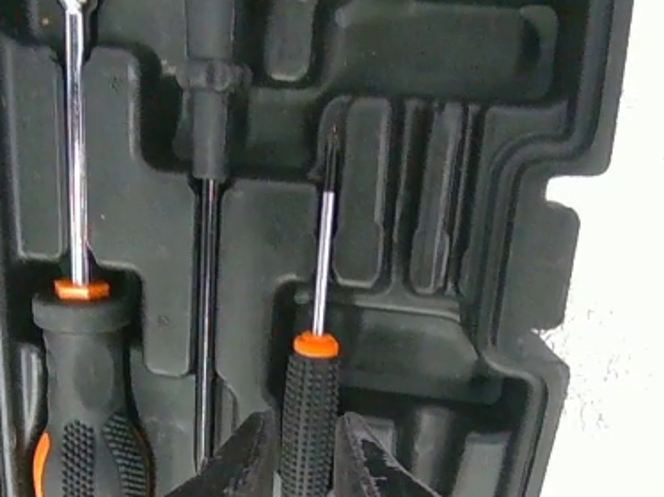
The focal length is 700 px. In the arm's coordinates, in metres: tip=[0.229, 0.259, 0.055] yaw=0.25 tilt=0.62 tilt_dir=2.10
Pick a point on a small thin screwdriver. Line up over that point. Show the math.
Small thin screwdriver: at (304, 442)
Going straight down, the gripper lands at: (320, 398)
Error right in the picture ~ -0.004 m
Error up in the picture ~ -0.011 m
Picture right, in the arm's axes = (cos(yaw), sin(yaw)) = (cos(0.25), sin(0.25)) = (0.969, 0.247)
Picture up, in the arm's axes = (-sin(yaw), cos(yaw)) = (-0.247, 0.969)
Move = error right * picture right + error up * picture up = -0.004 * (0.969, 0.247) + (-0.011) * (-0.247, 0.969) = (-0.001, -0.012) m
Target = tip + move = (0.229, 0.259) + (-0.001, -0.012) = (0.228, 0.247) m
Distance to move = sqrt((-0.001)**2 + (-0.012)**2) = 0.012 m
Already lined up (within 0.02 m)? 0.012 < 0.02, so yes
